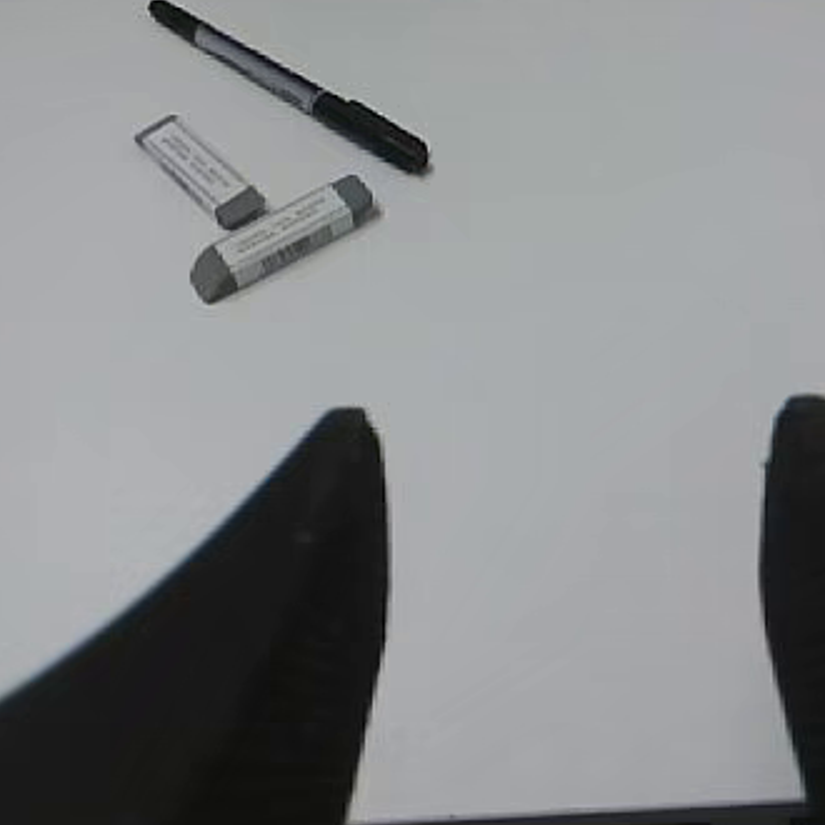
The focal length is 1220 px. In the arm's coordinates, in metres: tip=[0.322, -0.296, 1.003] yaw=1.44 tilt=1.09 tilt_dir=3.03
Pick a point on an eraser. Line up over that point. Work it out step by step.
Eraser: at (186, 158)
Going straight down, the gripper lands: below the picture
Error right in the picture ≈ -0.139 m
Error up in the picture ≈ 0.236 m
Picture right, in the arm's axes = (cos(yaw), sin(yaw)) = (cos(1.44), sin(1.44)) = (0.130, 0.991)
Picture up, in the arm's axes = (-sin(yaw), cos(yaw)) = (-0.991, 0.130)
Move = error right × picture right + error up × picture up = -0.139 × (0.130, 0.991) + 0.236 × (-0.991, 0.130) = (-0.252, -0.107) m
Target = tip + move = (0.322, -0.296) + (-0.252, -0.107) = (0.070, -0.403) m
Distance to move = √((-0.252)² + (-0.107)²) = 0.274 m
Lined up to begin with (within 0.02 m)? 0.274 ≥ 0.02, so no
